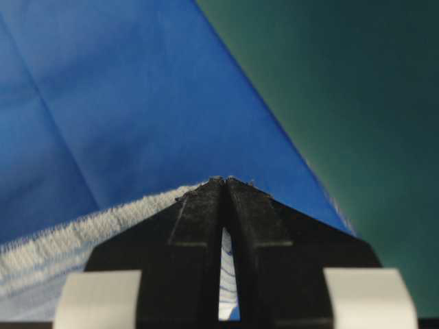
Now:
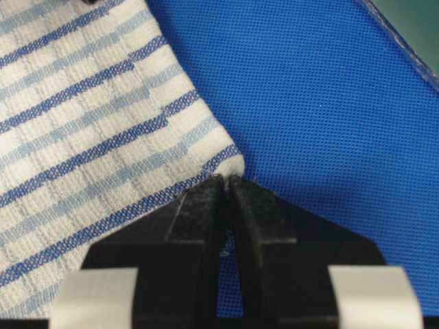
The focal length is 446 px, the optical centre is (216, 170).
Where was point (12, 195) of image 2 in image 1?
out of view
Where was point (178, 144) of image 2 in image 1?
out of view
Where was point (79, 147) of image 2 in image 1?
out of view
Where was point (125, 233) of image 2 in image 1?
on the gripper
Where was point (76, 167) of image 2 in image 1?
out of view
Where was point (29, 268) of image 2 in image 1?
out of view
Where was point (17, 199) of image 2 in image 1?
out of view
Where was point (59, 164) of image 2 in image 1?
out of view
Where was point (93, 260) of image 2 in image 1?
on the gripper
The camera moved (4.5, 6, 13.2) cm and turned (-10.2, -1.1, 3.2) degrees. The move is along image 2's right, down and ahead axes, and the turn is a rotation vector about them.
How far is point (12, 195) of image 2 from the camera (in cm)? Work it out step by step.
Same point in image 1: out of view, so can't triangulate
Depth ≈ 17.1 cm
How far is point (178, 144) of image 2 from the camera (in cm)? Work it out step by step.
Same point in image 1: out of view, so can't triangulate
Depth ≈ 17.3 cm
